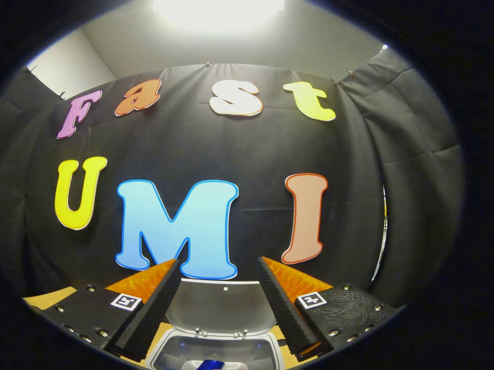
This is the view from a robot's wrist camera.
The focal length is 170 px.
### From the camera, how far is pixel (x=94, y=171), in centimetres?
36.5

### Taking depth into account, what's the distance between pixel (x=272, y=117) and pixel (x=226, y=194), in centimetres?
34.5

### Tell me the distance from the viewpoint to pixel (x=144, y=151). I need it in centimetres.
41.9

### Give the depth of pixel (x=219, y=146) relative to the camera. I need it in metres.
0.456

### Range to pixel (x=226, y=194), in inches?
16.4

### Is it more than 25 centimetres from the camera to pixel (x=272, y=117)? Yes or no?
yes

